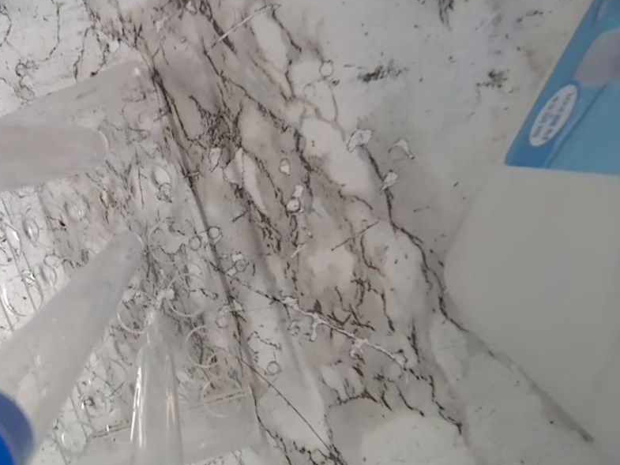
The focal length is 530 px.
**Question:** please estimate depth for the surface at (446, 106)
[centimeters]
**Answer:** Estimated at 21.9cm.

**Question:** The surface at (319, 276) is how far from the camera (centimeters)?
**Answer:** 22.1cm or so.

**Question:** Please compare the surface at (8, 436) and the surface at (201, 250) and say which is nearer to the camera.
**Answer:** The nearer one is the surface at (8, 436).

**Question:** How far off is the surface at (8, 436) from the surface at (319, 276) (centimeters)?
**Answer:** About 16.9cm, straight-line.

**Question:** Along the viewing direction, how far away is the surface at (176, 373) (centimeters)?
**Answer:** I'd say 21.6cm.

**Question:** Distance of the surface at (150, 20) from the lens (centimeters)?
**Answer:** It's 19.2cm away.

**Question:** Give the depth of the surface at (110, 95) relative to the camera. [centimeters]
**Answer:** The camera is 19.3cm from the surface at (110, 95).

